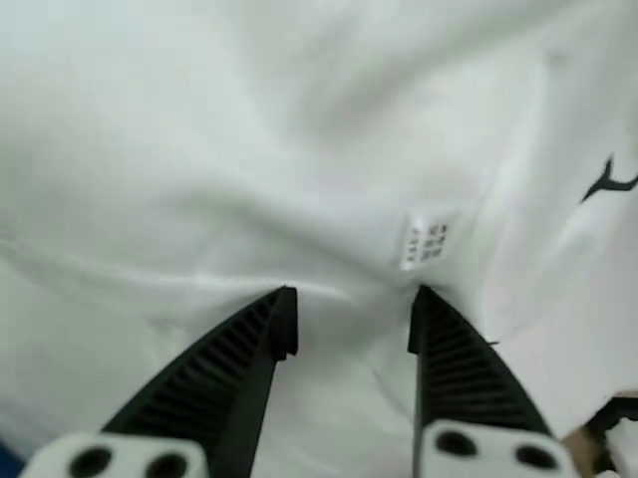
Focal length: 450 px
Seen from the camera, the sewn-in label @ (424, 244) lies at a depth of 5.5 inches.
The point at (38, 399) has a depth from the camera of 6.7 inches.
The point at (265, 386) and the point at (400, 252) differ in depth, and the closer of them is the point at (265, 386).
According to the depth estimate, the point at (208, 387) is 3.8 inches from the camera.
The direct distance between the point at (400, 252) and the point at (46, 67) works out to 4.4 inches.
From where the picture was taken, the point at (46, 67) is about 4.8 inches away.
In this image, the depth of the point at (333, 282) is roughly 5.8 inches.
